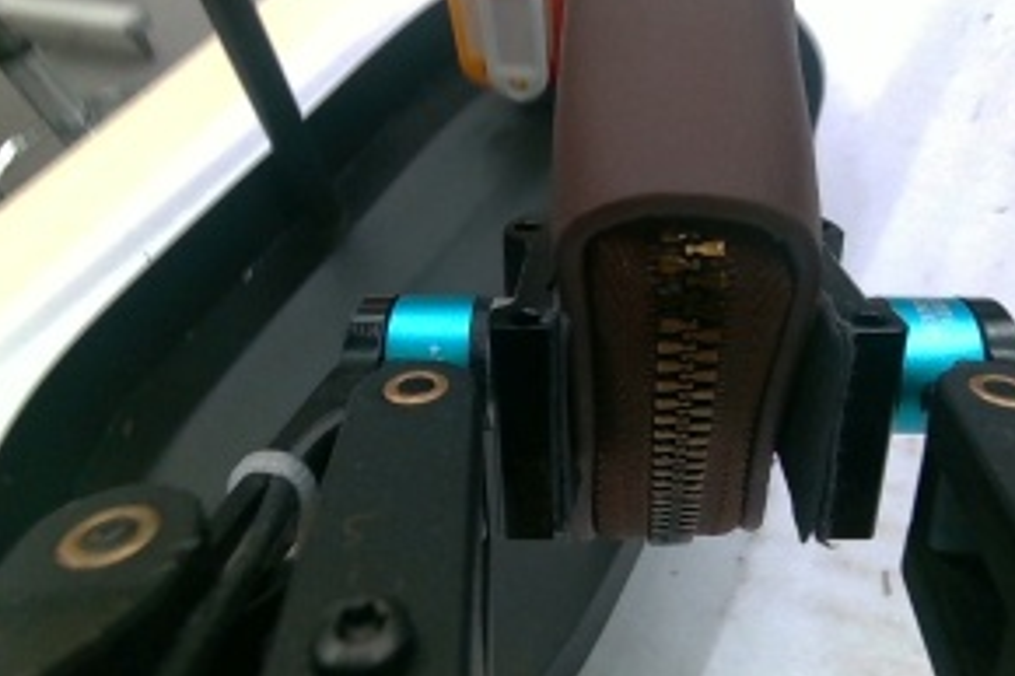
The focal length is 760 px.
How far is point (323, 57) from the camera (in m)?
0.323
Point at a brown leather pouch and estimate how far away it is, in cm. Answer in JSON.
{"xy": [687, 201], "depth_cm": 7.7}
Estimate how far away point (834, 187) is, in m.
0.255
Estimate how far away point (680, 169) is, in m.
0.077
